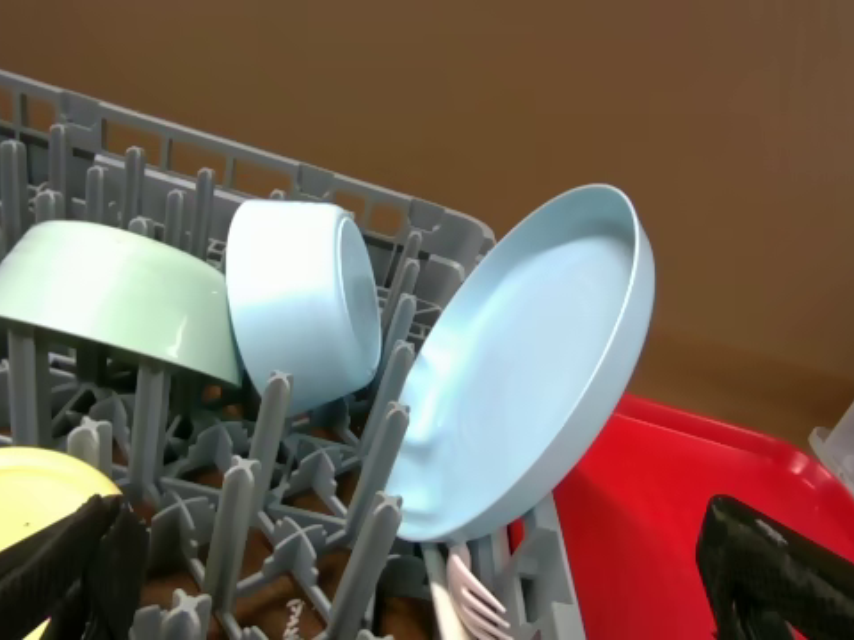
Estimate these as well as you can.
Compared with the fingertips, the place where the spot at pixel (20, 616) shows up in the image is lower.
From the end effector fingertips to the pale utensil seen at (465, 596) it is 12 centimetres.
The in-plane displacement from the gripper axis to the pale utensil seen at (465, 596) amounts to 2 centimetres to the right and 10 centimetres down.
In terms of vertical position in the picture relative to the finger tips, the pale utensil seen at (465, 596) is further down.
